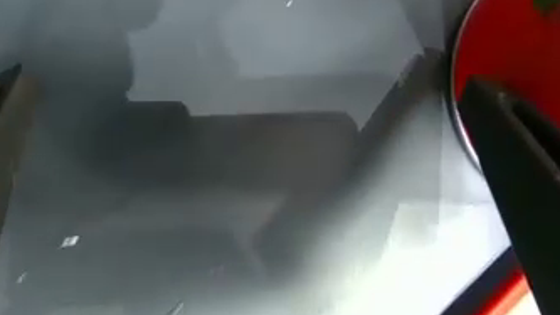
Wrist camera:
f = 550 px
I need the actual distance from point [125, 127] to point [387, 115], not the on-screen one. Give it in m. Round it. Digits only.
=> 0.06
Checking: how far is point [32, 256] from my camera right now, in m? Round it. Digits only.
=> 0.12
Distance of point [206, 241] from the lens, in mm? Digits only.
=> 128
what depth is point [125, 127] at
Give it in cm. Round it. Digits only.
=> 12
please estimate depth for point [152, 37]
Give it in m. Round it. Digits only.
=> 0.12
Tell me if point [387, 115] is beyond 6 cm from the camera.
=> Yes.
